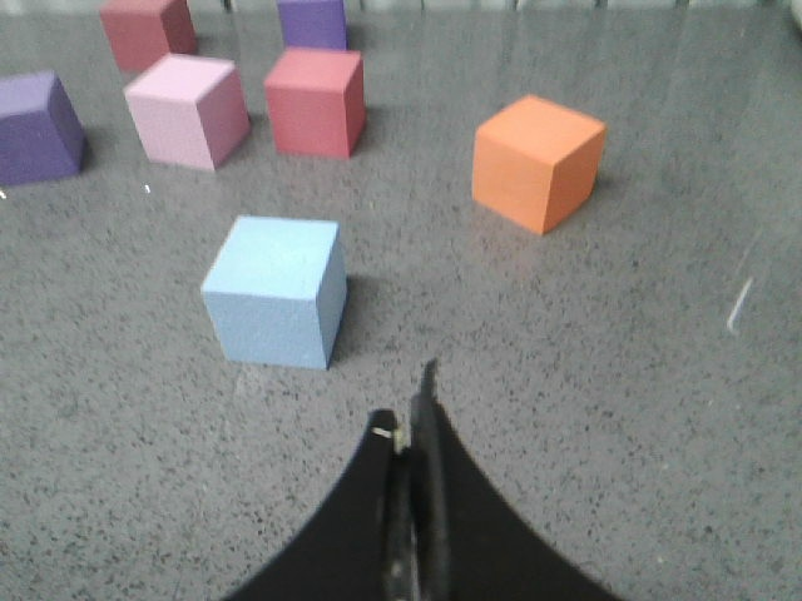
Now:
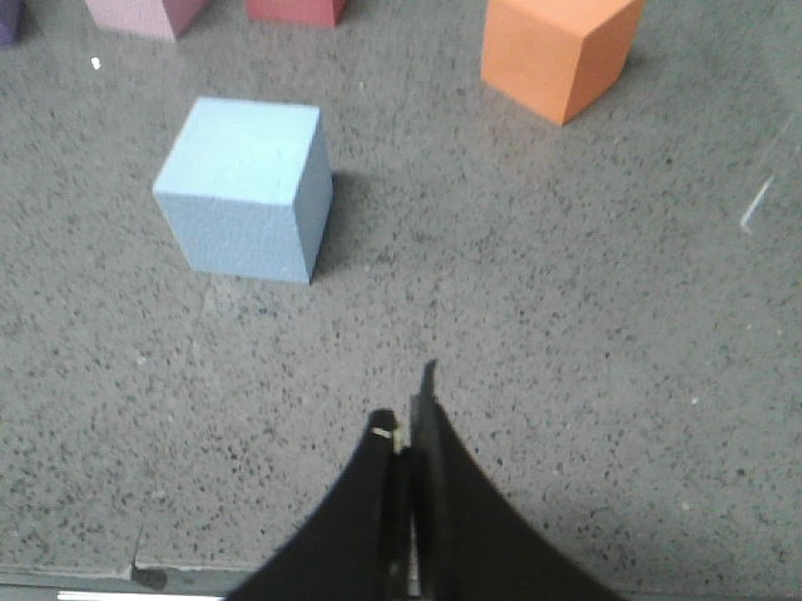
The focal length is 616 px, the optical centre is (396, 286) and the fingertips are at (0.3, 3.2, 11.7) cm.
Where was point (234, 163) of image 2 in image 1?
[267, 267]
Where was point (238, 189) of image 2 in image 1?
[270, 288]
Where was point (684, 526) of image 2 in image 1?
[660, 577]
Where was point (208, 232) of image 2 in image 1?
[244, 324]
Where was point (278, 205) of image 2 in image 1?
[304, 300]
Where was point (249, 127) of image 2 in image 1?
[281, 238]
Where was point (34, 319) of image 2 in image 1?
[88, 403]
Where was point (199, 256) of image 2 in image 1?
[235, 345]
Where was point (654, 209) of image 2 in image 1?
[624, 304]
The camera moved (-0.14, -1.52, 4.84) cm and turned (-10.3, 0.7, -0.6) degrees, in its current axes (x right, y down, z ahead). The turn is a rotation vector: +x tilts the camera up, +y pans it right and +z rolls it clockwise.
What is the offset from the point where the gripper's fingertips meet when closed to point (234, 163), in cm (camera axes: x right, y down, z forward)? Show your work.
In image 1: (267, 267)
Lens distortion: small
Corrected for the turn = (267, 267) rotated by (10.3, -0.7, 0.6) degrees = (257, 153)
Disparity in x = 257 - 234 = 23 px
Pixels from centre = 257 - 396 = -139 px
Depth = (focal length * move right - pixels from centre * move ahead) / disparity = (616 * (-0.14) - (-139) * 4.84) / 23 = (-86.24 - (-672.76)) / 23 = 586.52 / 23 = 25.5 cm
Right of the camera = (x - centre x) * depth / focal length = (234 - 396) * 25.5 / 616 = -6.7 cm
Down from the camera = (y - centre y) * depth / focal length = (163 - 286) * 25.5 / 616 = -5.1 cm
Offset = (right, down, depth) - fingertips = (-6.7, -5.1, 25.5) - (0.3, 3.2, 11.7) = (-7.0, -8.3, 13.8) cm
Is that point where the fingertips would close? no
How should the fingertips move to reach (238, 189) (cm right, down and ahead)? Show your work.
In image 1: (270, 288)
Lens distortion: small
Corrected for the turn = (270, 288) rotated by (10.3, -0.7, 0.6) degrees = (261, 175)
Disparity in x = 261 - 238 = 23 px
Pixels from centre = 261 - 396 = -135 px
Depth = (focal length * move right - pixels from centre * move ahead) / disparity = (616 * (-0.14) - (-135) * 4.84) / 23 = (-86.24 - (-653.4)) / 23 = 567.16 / 23 = 24.7 cm
Right of the camera = (x - centre x) * depth / focal length = (238 - 396) * 24.7 / 616 = -6.3 cm
Down from the camera = (y - centre y) * depth / focal length = (189 - 286) * 24.7 / 616 = -3.9 cm
Offset = (right, down, depth) - fingertips = (-6.3, -3.9, 24.7) - (0.3, 3.2, 11.7) = (-6.6, -7.1, 13.0) cm
Is that point where the fingertips would close? no
